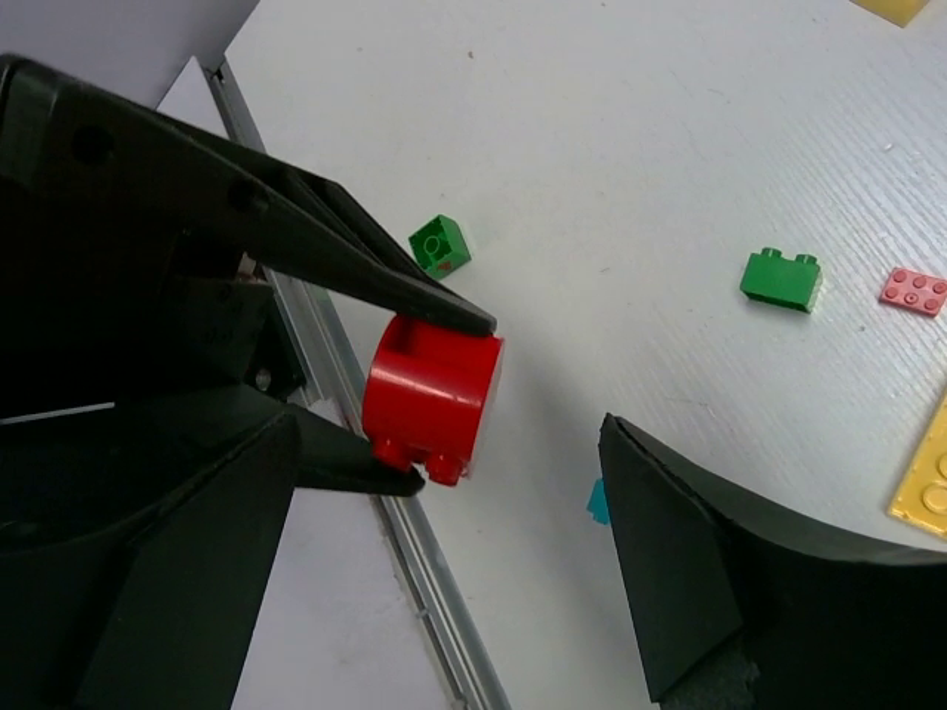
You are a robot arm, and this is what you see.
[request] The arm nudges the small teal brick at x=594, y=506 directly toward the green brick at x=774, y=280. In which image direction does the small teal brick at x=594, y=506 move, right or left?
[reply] right
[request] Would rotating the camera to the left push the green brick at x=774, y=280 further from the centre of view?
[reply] yes
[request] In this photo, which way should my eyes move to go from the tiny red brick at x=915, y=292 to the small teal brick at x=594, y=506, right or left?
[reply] left
